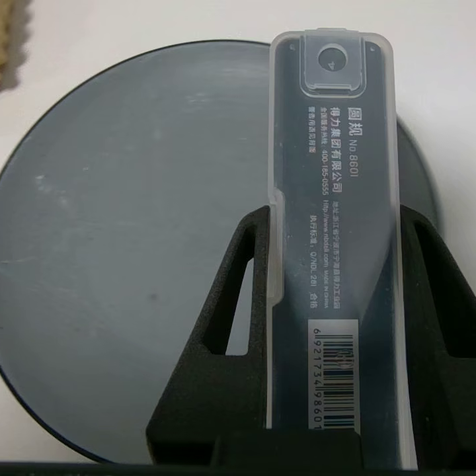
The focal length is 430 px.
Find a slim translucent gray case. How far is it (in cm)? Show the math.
Location: (337, 357)
Opposite edges: (270, 253), (399, 246)
Size in pixels = √((399 - 270)² + (253 - 246)²) = 129 px
Actual size ≈ 3.7 cm
Distance = focal length · actual size / size in pixels = 430 · 3.7 / 129 = 12.3 cm
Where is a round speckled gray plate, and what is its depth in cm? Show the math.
Location: (131, 182)
Opposite edges: (31, 414), (200, 42)
Size in pixels = √((200 - 31)² + (414 - 42)²) = 409 px
Actual size ≈ 22.3 cm
Distance = focal length · actual size / size in pixels = 430 · 22.3 / 409 = 23.4 cm
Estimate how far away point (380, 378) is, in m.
0.116
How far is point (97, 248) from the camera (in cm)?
22.9
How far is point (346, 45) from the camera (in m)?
0.128
